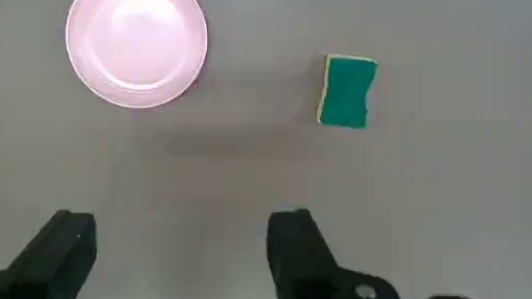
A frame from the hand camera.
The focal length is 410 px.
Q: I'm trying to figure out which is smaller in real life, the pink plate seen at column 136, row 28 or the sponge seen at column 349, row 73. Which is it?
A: The sponge.
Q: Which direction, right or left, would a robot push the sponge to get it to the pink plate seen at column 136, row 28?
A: Left.
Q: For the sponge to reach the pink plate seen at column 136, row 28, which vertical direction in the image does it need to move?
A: Up.
